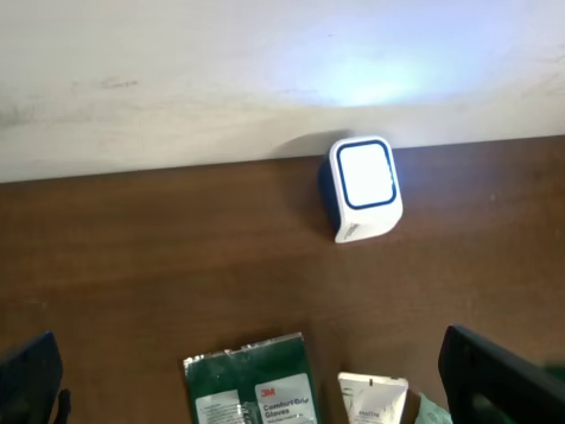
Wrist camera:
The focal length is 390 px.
Q: What's the distance to the point at (7, 166) from the camera position?
A: approximately 0.464 metres
Q: How far into the scene is the point at (363, 51), counting from the camera?
A: approximately 0.414 metres
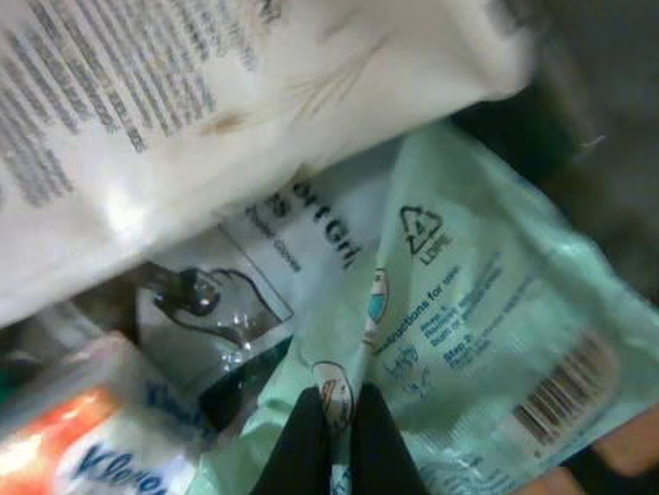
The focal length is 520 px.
Q: What's the distance to the point at (21, 119) from the camera position?
A: approximately 0.089 metres
Q: How far into the scene is the point at (120, 83), counting from the camera?
A: approximately 0.089 metres
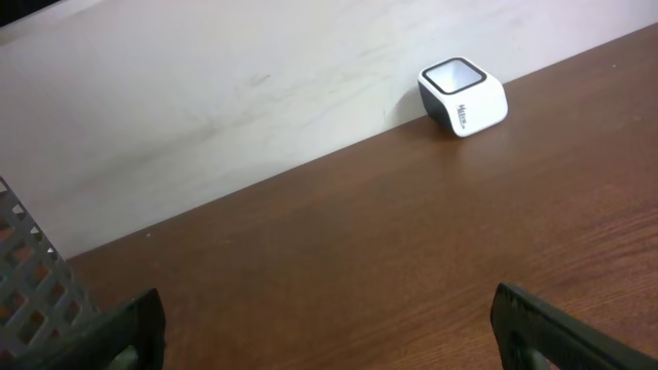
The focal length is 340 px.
Q: What's the distance to the point at (183, 268) from the camera position?
A: approximately 0.492 metres
Q: How far into the scene is the point at (411, 324), counting from the camera?
A: approximately 0.284 metres
